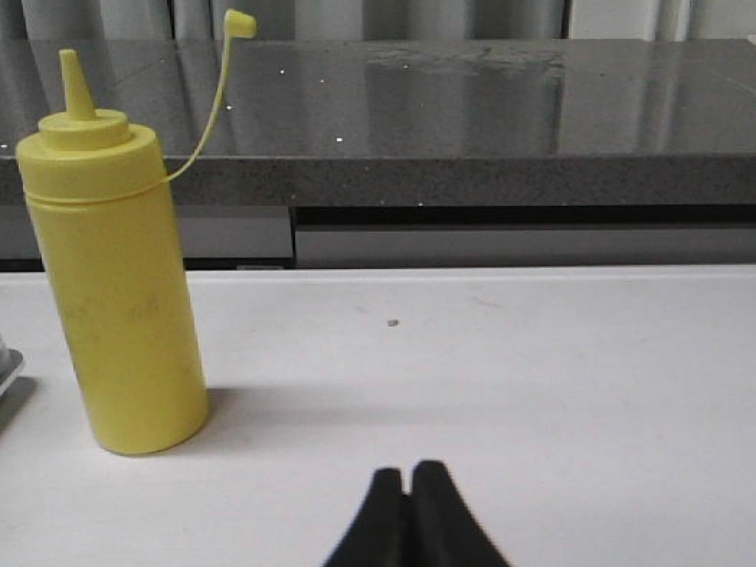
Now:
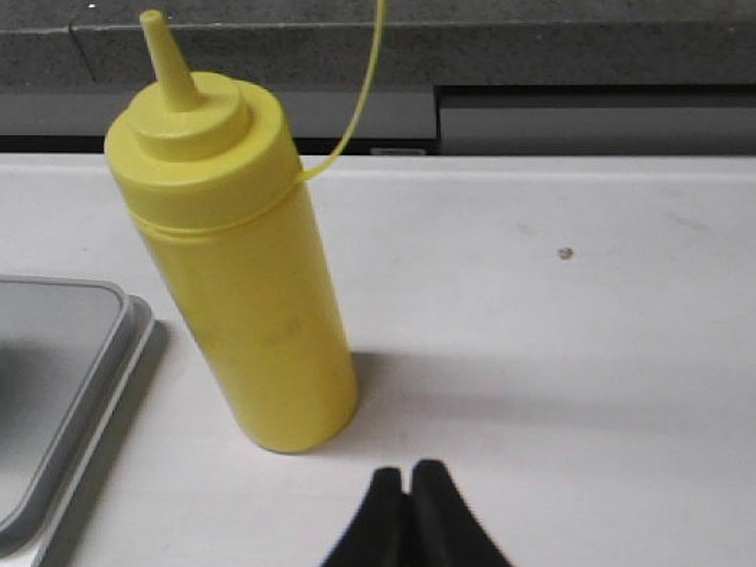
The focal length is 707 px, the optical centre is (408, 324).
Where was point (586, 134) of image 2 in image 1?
[411, 251]
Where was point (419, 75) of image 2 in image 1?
[277, 198]
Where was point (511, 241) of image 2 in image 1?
[350, 317]
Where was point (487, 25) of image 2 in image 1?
[326, 159]
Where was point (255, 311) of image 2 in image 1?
[122, 284]
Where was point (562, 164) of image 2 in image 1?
[393, 272]
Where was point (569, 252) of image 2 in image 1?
[396, 322]
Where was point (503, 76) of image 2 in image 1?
[341, 199]
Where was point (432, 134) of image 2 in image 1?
[289, 254]
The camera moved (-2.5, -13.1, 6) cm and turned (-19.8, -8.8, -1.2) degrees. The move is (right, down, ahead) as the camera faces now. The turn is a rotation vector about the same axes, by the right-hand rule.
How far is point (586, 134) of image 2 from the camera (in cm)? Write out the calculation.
Same point in image 1: (411, 251)
Lens distortion: small
Corrected for the turn = (411, 251) rotated by (19.8, 8.8, 1.2) degrees = (532, -18)
Disparity in y = -18 - 134 = -152 px
Pixels from centre = -18 - 324 = -342 px
Depth = (focal length · move down - pixels from centre · move ahead) / disparity = (707 · (-13.1) - (-342) · 6) / (-152) = (-9261.7 - (-2052)) / (-152) = -7209.7 / (-152) = 47.4 cm
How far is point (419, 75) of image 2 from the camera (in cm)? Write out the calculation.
Same point in image 1: (277, 198)
Lens distortion: small
Corrected for the turn = (277, 198) rotated by (19.8, 8.8, 1.2) degrees = (384, -80)
Disparity in y = -80 - 75 = -155 px
Pixels from centre = -80 - 324 = -404 px
Depth = (focal length · move down - pixels from centre · move ahead) / disparity = (707 · (-13.1) - (-404) · 6) / (-155) = (-9261.7 - (-2424)) / (-155) = -6837.7 / (-155) = 44.1 cm
